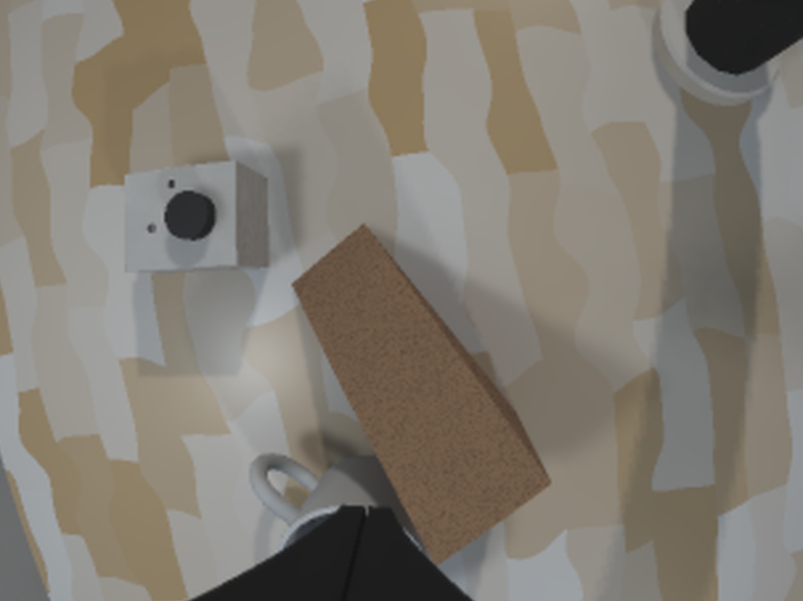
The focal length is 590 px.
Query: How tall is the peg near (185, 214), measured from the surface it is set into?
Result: 12 millimeters
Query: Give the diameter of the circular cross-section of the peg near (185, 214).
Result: 25 millimeters
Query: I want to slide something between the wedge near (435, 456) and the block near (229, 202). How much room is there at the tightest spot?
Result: 17 millimeters
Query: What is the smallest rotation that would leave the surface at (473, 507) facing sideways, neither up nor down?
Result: 48°
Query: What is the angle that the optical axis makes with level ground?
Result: 85°
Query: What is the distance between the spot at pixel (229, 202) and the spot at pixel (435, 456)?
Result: 166 millimeters
